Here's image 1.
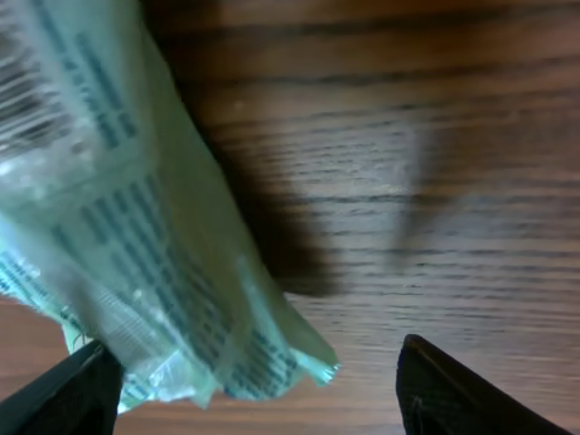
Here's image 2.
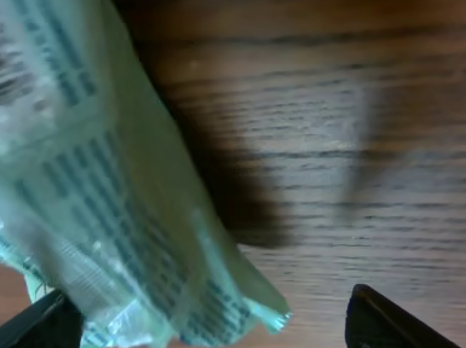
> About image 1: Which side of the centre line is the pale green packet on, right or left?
left
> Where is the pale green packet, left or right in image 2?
left
